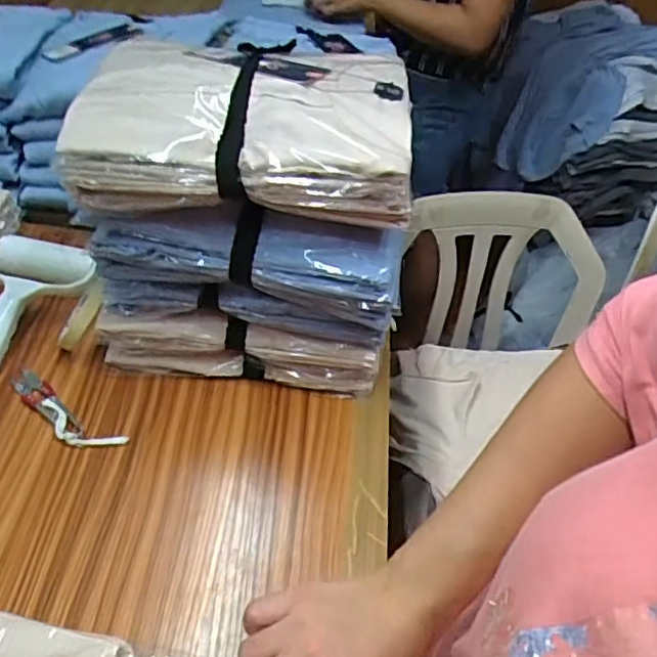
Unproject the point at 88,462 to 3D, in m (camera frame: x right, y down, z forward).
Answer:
(-0.207, 0.115, 0.537)

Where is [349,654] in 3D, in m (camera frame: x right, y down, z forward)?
(0.012, 0.180, 0.344)

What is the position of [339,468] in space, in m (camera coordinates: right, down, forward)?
(0.010, 0.125, 0.558)

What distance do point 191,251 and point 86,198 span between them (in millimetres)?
87

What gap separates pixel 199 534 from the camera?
1.652 ft

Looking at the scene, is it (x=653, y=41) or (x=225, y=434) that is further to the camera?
(x=653, y=41)

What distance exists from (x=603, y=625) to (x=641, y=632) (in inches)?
0.50

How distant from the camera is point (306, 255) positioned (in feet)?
1.621

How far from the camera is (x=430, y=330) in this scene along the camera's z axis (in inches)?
46.99

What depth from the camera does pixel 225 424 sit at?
57.2cm

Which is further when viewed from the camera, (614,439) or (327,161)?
(327,161)

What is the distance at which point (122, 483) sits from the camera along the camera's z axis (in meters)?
0.522

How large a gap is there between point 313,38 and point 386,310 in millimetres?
423

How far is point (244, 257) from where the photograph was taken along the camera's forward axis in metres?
0.530

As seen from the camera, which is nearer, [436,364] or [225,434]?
[225,434]

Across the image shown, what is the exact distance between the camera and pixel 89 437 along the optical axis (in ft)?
1.788

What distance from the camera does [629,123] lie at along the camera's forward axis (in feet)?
4.904

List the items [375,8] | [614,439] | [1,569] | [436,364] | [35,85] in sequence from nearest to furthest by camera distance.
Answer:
[614,439] → [1,569] → [35,85] → [436,364] → [375,8]

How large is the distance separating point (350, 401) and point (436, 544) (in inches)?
9.41

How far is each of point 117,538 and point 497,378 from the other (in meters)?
0.639

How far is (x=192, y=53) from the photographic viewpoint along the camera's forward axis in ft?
1.689

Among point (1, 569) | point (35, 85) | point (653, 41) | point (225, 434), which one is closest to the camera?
point (1, 569)

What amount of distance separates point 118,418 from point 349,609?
0.295 metres
